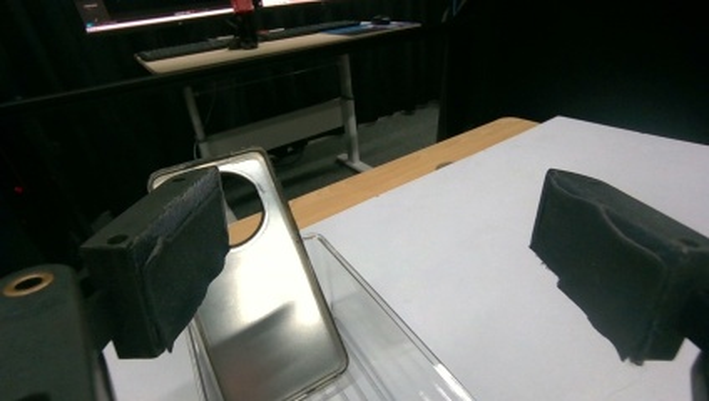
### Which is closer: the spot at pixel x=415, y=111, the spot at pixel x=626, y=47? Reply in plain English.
The spot at pixel x=626, y=47 is closest.

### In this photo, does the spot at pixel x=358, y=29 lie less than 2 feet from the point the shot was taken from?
No

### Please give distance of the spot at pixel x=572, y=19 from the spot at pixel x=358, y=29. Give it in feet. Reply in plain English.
Roughly 2.4 feet.

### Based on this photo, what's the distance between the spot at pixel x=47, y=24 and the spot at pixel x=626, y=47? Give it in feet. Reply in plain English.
About 6.7 feet apart.

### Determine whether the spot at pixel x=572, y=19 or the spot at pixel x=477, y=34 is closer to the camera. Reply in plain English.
That would be the spot at pixel x=572, y=19.

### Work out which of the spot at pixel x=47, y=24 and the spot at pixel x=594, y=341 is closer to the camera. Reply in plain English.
The spot at pixel x=594, y=341.

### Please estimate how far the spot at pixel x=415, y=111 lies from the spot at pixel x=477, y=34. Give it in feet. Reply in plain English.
Straight line: 4.4 feet.

